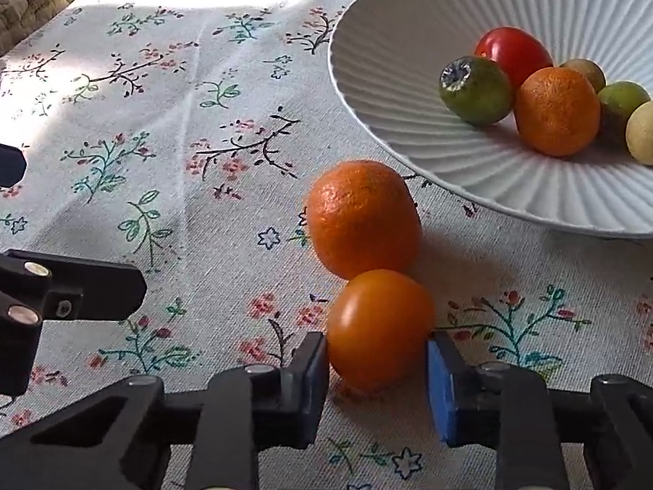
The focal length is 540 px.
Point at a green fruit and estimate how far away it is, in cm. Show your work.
Position in the image: (474, 88)
Edge pixels: (450, 63), (504, 117)
Span in pixels = sqrt((504 - 450)^2 + (117 - 63)^2) = 76 px
True span ≈ 3.0 cm
Depth = focal length * true span / span in pixels = 540 * 3.0 / 76 = 21.3 cm
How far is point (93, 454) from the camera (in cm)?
6.1
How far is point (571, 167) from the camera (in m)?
0.204
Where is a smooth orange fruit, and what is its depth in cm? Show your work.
Position in the image: (362, 209)
Edge pixels: (308, 226), (416, 209)
Span in pixels = sqrt((416 - 308)^2 + (226 - 209)^2) = 109 px
True span ≈ 3.5 cm
Depth = focal length * true span / span in pixels = 540 * 3.5 / 109 = 17.3 cm
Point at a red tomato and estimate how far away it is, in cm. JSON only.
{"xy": [510, 48], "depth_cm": 22.5}
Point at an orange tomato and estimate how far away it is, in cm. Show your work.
Position in the image: (381, 317)
Edge pixels: (360, 391), (395, 271)
Span in pixels = sqrt((395 - 360)^2 + (391 - 271)^2) = 125 px
True span ≈ 3.4 cm
Depth = focal length * true span / span in pixels = 540 * 3.4 / 125 = 14.7 cm
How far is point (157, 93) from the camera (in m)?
0.274
